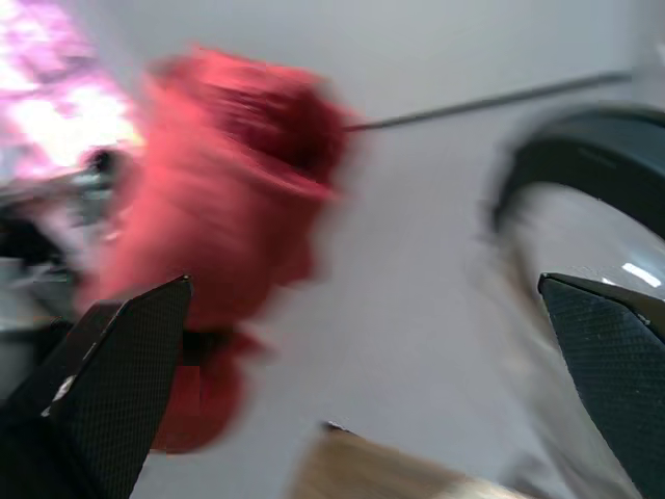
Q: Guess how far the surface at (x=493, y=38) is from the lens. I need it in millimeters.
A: The surface at (x=493, y=38) sits about 1628 mm away.
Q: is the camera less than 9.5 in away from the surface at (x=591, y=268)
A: No.
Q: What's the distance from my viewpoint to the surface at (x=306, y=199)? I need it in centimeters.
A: Its depth is about 15.0 cm.
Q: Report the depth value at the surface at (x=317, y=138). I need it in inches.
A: Somewhere near 6.0 in.
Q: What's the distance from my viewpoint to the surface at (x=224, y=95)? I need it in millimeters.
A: Roughly 135 mm from the viewpoint.
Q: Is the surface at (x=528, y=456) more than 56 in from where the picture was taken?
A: No.
